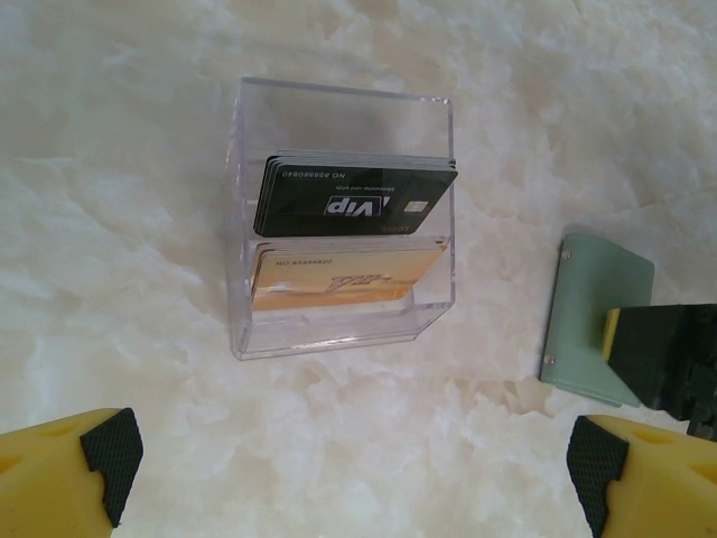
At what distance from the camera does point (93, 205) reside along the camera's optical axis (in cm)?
21.0

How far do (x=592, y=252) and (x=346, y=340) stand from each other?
0.588 feet

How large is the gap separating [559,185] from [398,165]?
180 millimetres

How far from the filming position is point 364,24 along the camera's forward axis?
0.906 ft

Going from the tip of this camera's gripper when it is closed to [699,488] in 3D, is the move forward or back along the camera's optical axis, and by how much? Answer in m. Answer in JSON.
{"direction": "back", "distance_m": 0.031}

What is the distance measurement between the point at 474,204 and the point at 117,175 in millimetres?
209

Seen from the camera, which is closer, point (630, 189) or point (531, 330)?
point (531, 330)

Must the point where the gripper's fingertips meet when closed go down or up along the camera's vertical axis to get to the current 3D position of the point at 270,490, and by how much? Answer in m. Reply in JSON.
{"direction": "down", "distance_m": 0.076}

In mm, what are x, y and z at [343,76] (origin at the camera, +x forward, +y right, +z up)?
(266, -5, 119)

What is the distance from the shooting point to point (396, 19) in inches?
11.22

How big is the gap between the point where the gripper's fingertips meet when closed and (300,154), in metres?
0.12

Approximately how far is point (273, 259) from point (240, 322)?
2.35 inches

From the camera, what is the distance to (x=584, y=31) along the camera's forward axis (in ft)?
1.14

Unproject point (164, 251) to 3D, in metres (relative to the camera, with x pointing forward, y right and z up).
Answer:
(0.218, -0.093, 0.011)

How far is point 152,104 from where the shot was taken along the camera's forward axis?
0.23 m

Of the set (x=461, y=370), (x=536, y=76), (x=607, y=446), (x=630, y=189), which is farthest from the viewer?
(x=630, y=189)

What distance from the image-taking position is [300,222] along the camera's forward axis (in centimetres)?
21.3

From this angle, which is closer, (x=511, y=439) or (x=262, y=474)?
(x=262, y=474)

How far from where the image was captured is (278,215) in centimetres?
20.4

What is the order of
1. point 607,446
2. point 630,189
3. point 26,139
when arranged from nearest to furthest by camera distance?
point 607,446 → point 26,139 → point 630,189

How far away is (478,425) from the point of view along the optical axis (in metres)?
0.27

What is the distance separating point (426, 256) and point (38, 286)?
0.18m

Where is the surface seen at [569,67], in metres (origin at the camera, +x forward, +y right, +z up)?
(0.336, 0.168, 0.158)

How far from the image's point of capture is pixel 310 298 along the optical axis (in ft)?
0.73

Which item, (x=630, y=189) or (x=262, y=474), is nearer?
(x=262, y=474)

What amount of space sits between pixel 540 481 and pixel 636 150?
0.27 metres

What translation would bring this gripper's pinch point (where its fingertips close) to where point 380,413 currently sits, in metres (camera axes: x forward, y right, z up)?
(0.154, 0.016, -0.045)
